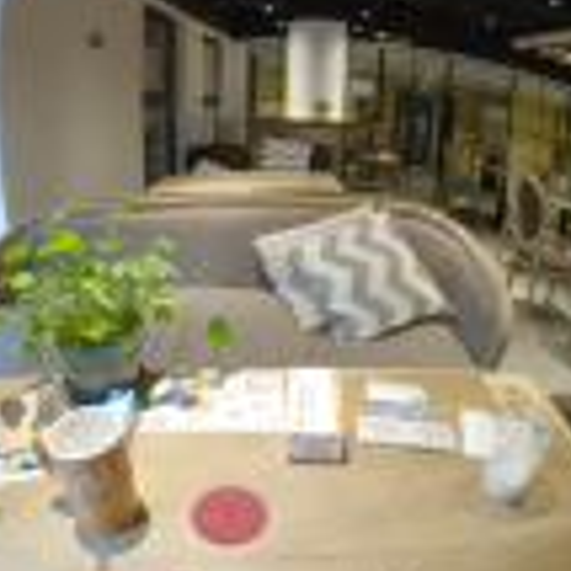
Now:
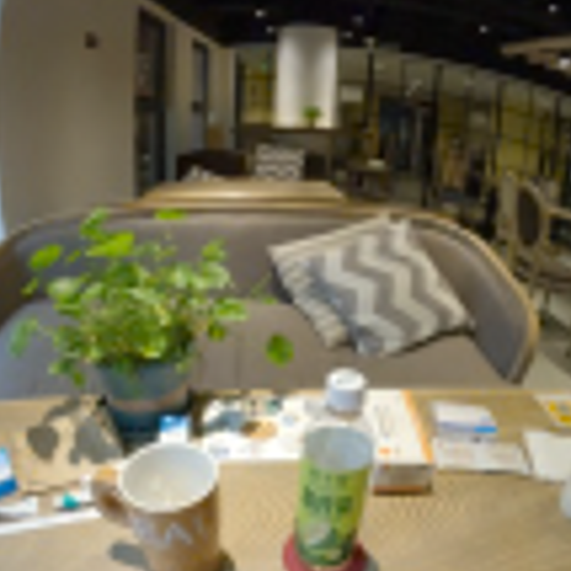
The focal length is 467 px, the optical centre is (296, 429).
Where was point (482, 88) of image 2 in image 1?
[496, 82]
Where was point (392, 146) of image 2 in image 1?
[408, 140]
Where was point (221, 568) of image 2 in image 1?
[137, 519]
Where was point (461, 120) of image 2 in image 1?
[477, 114]
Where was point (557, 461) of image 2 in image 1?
[491, 441]
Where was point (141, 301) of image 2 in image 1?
[86, 289]
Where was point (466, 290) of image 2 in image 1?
[446, 279]
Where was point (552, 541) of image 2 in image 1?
[465, 517]
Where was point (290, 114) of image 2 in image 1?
[300, 108]
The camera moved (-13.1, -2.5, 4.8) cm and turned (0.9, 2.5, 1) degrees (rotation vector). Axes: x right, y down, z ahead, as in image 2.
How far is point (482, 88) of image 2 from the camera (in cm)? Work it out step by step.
In image 1: (496, 82)
Lens distortion: too large to triangulate
Depth ≈ 461.1 cm
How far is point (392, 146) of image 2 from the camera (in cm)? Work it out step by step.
In image 1: (408, 140)
Lens distortion: too large to triangulate
Depth ≈ 520.2 cm
